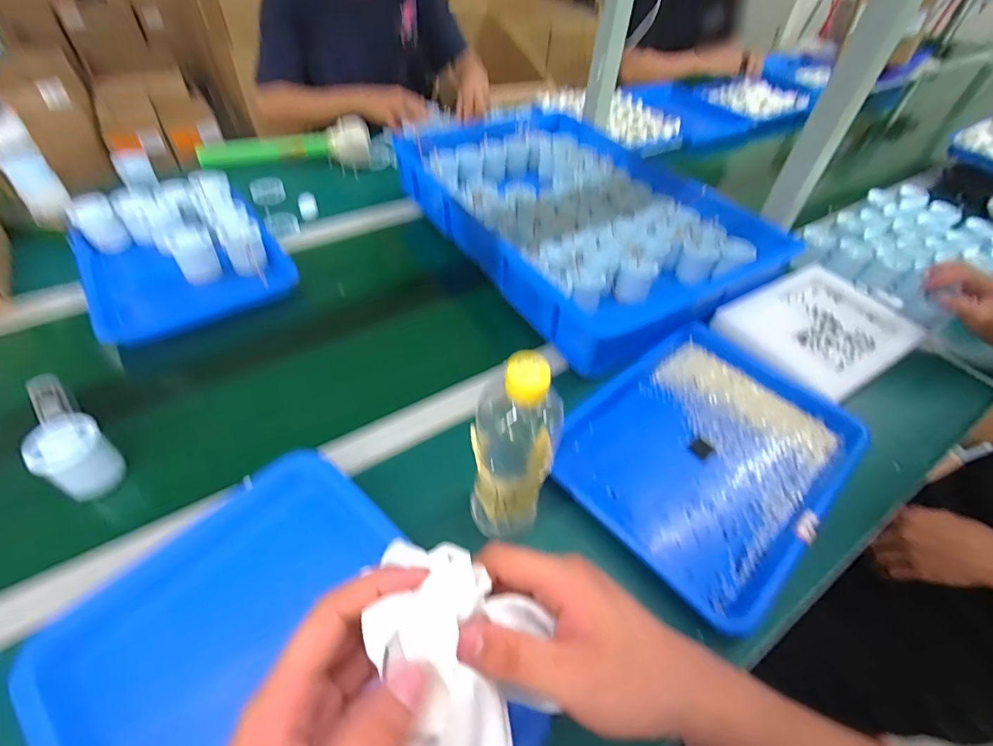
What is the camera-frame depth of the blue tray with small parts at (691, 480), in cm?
52.3
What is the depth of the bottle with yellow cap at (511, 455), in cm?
38.0
